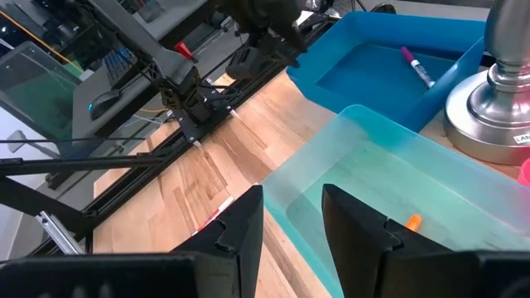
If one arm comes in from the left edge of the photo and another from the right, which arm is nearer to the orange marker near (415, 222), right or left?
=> Right.
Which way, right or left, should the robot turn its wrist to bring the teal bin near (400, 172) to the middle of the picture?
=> Right.
